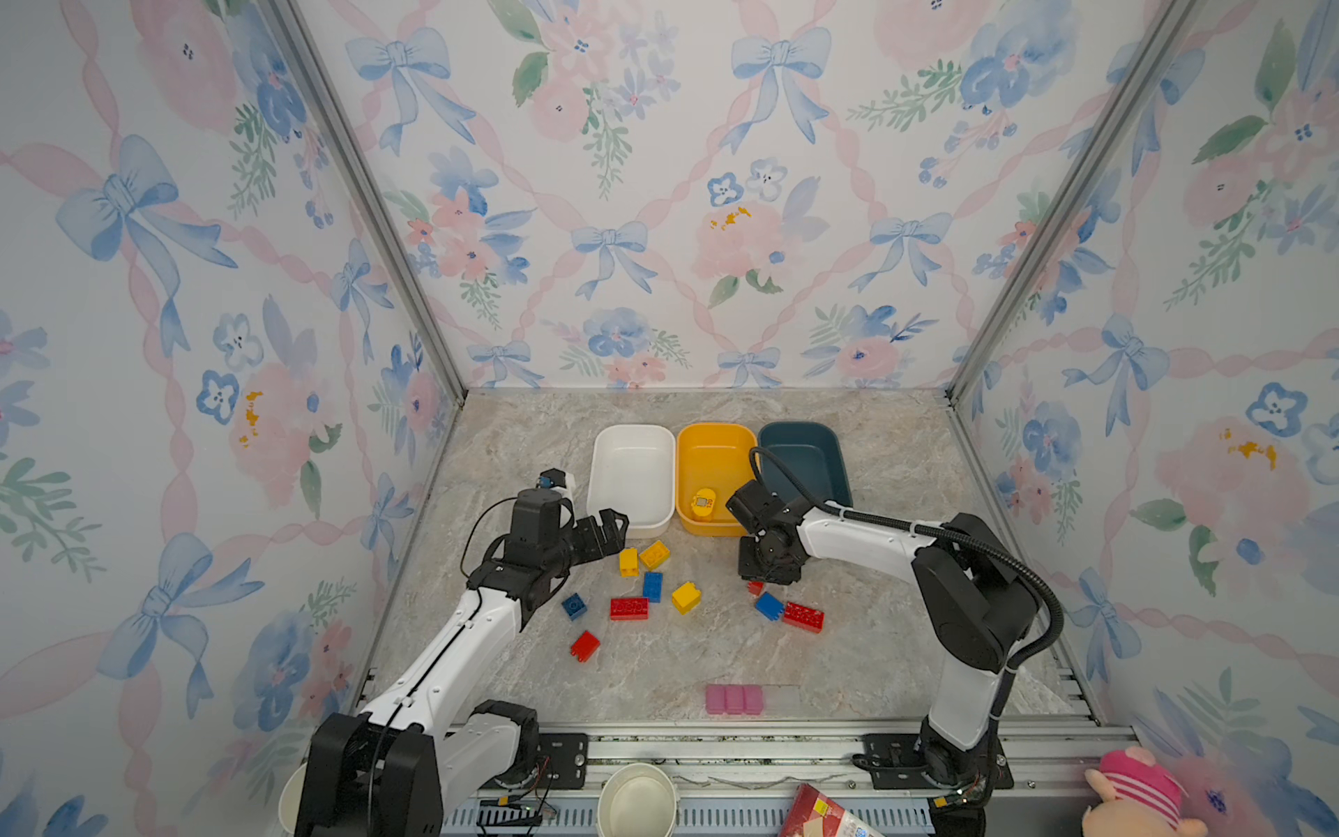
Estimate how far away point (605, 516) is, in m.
0.773
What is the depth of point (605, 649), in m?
0.860
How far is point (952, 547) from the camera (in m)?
0.543
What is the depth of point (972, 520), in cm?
53.1
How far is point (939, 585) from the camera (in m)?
0.491
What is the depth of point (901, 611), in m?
0.905
